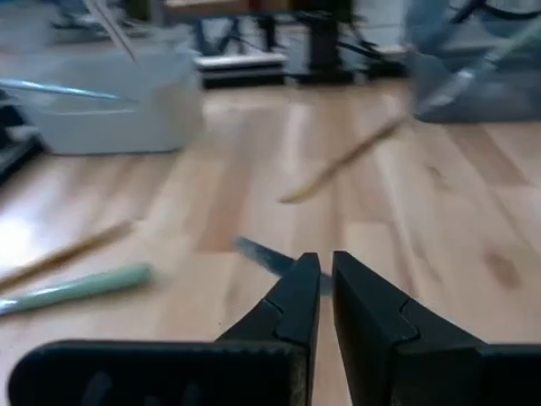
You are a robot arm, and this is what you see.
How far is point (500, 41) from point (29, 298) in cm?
57.5cm

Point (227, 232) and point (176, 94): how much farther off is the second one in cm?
9.6cm

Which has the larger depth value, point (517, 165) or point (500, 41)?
point (500, 41)

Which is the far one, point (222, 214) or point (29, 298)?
point (222, 214)

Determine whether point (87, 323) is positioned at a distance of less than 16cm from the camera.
no

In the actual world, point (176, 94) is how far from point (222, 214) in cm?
16.2cm

